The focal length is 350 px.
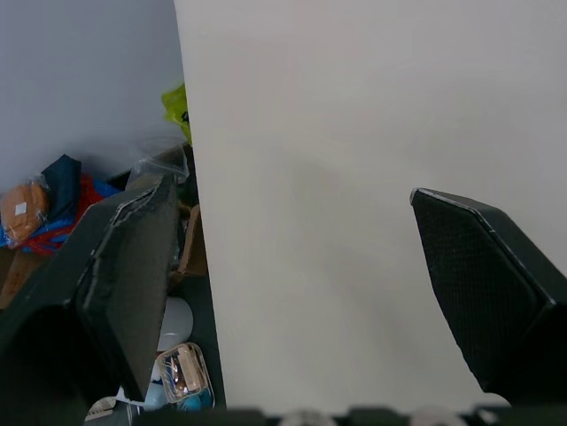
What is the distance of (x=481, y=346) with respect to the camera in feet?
0.23

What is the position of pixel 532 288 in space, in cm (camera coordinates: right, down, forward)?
(4.2, 1.3, 5.7)

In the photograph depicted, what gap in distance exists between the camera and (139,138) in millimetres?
907

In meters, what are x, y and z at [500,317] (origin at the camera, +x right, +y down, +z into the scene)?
(0.040, 0.019, 0.064)

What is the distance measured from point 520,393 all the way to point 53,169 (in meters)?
1.09

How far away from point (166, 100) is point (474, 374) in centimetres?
87.0

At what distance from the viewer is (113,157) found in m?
0.95

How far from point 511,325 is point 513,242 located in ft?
0.05

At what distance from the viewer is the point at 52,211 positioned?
0.86 m

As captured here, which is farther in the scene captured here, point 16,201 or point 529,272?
point 16,201

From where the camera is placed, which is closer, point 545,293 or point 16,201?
point 545,293

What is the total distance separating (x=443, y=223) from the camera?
0.08 m

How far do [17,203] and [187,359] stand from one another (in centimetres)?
61.6

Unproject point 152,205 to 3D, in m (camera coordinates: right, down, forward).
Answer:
(-0.029, -0.002, 0.076)

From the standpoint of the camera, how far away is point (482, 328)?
69mm

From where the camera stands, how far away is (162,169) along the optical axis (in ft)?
3.30

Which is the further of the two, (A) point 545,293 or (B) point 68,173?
(B) point 68,173

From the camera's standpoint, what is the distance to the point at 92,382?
0.06 metres

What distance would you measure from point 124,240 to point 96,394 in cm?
3.0

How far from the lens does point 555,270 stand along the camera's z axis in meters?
0.06

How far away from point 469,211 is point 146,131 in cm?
93.4
